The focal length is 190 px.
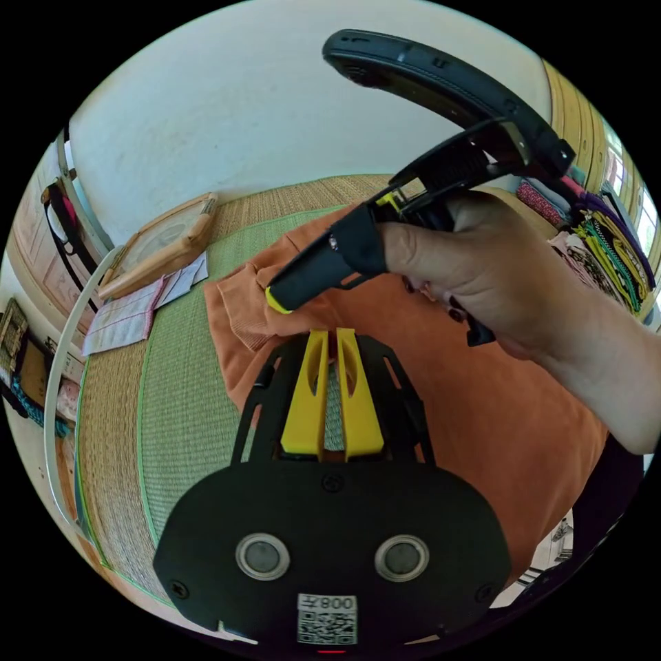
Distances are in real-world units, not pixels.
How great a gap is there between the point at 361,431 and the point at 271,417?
35mm

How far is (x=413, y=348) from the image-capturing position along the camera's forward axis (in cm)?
24.9

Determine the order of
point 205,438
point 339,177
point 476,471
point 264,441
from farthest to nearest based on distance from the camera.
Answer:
point 339,177
point 205,438
point 476,471
point 264,441

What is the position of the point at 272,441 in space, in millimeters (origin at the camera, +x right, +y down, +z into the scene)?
(-22, 38, 63)

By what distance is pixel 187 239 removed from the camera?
0.353 metres

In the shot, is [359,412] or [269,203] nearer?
[359,412]

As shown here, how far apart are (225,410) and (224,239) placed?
1.494 ft

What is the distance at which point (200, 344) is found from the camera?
27.9 centimetres

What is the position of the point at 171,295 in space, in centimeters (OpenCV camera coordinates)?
(-36.7, -9.3, 34.1)

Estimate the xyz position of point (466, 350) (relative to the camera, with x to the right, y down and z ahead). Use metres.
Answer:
(0.195, 0.019, 0.241)

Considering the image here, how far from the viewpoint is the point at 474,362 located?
231 mm

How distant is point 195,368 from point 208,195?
2.269 feet

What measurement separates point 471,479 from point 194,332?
0.466 meters

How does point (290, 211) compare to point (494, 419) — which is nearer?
point (494, 419)

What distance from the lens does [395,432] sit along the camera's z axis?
0.216 feet

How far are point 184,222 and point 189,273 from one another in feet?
0.995

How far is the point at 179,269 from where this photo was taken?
1.284ft

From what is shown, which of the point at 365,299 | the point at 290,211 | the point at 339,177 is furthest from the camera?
the point at 339,177

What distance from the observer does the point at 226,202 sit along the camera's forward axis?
60.5cm

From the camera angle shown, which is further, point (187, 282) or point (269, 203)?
point (269, 203)

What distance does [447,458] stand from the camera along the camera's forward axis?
0.172 m

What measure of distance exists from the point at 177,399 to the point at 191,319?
0.153 metres

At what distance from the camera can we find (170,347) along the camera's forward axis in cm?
27.9
